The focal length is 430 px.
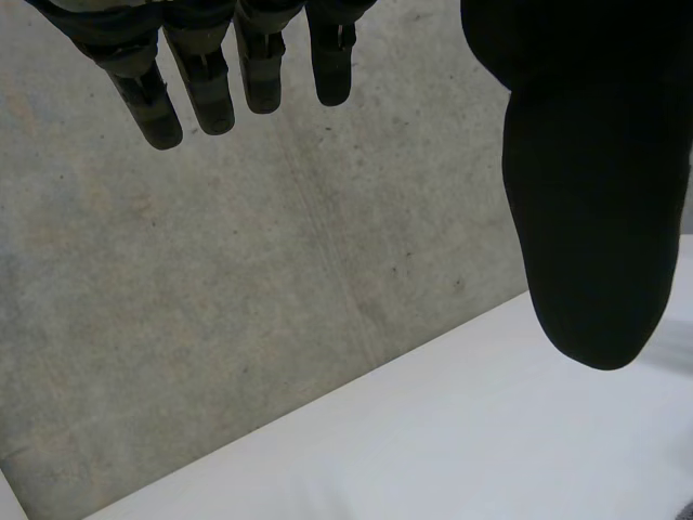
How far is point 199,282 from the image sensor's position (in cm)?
68.2

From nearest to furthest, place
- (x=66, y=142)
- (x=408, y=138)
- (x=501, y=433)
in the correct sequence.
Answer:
(x=501, y=433)
(x=66, y=142)
(x=408, y=138)

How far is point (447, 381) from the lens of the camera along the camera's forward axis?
2.061ft

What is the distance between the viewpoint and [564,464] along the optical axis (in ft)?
1.30

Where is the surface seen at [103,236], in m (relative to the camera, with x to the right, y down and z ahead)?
(-0.370, -0.041, 0.640)

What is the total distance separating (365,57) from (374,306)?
1.447 ft

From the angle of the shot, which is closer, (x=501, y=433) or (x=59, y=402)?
(x=501, y=433)

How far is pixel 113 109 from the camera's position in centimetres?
63.8

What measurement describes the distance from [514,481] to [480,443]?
71mm

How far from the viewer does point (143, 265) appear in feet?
2.16

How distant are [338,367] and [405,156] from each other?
1.313 ft

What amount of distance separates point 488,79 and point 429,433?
66.4 centimetres

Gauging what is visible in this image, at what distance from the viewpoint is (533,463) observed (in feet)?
1.36

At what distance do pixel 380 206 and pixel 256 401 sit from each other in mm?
401

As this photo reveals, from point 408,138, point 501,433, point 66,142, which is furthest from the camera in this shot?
point 408,138

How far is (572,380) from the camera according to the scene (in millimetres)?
513

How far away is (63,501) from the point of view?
637mm

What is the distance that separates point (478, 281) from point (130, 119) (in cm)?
66.5

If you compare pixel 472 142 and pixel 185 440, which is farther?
pixel 472 142

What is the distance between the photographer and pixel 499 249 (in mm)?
841

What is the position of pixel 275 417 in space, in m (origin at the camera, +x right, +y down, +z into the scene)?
(-0.123, 0.263, 0.723)

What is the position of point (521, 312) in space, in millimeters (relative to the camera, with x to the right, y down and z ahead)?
(313, 88, 764)

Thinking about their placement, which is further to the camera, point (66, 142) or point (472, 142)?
point (472, 142)
